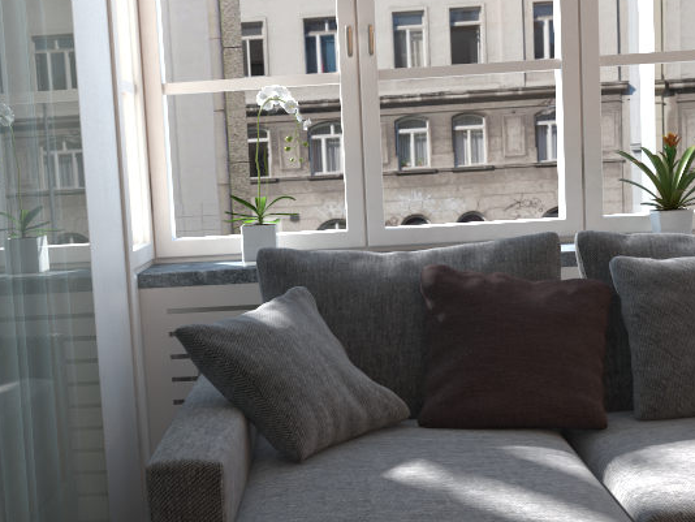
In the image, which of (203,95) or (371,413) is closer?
(371,413)

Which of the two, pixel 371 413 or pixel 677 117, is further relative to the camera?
pixel 677 117

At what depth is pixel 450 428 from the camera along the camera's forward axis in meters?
2.85

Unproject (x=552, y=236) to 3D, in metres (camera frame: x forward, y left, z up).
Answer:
(3.16, -0.55, 0.07)

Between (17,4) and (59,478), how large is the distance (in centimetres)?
96

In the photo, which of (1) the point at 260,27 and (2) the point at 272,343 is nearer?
(2) the point at 272,343

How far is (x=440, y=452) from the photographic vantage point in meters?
2.62

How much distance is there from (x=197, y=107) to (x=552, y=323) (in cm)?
5881

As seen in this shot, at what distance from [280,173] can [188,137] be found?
5.27m

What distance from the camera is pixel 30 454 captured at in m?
2.13

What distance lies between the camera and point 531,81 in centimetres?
5695

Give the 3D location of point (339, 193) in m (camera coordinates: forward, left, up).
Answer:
(60.21, 0.47, 3.51)

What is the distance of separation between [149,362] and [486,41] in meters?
55.7

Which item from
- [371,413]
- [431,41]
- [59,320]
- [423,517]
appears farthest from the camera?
[431,41]

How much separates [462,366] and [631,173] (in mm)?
54278

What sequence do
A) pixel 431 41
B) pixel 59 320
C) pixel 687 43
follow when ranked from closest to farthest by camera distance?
1. pixel 59 320
2. pixel 687 43
3. pixel 431 41

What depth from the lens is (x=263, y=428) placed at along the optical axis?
2635mm

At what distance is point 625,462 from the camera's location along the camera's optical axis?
2.57 m

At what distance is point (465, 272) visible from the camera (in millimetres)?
3050

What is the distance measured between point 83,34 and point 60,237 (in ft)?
2.05

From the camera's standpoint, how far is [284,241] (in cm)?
371

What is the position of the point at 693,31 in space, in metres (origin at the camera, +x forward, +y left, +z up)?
(51.91, -14.99, 9.96)

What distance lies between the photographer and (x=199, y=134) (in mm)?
60635
